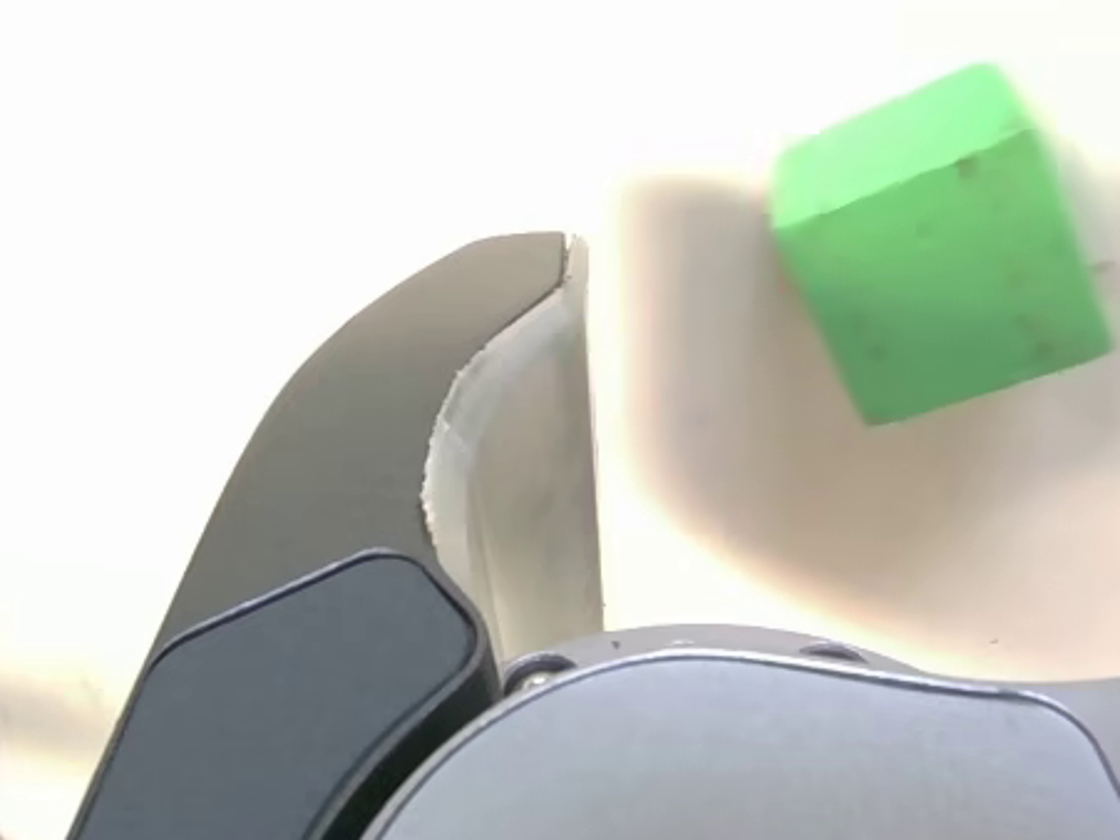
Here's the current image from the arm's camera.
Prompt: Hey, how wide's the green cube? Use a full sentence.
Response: The true width of the green cube is 0.040 meters.

